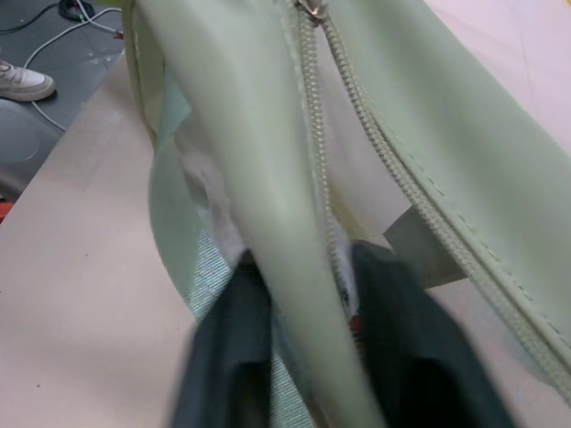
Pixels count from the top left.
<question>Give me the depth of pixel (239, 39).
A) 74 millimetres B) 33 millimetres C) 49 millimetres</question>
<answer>A</answer>
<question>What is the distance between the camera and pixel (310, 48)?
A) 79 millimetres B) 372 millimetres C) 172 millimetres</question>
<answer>A</answer>
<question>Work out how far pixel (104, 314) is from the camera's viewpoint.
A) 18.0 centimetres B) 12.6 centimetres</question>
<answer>A</answer>
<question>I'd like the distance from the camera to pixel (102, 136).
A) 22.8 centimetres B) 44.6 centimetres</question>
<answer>A</answer>
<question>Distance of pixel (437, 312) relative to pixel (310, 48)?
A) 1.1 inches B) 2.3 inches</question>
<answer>B</answer>
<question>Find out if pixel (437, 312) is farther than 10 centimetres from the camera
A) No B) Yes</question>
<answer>A</answer>
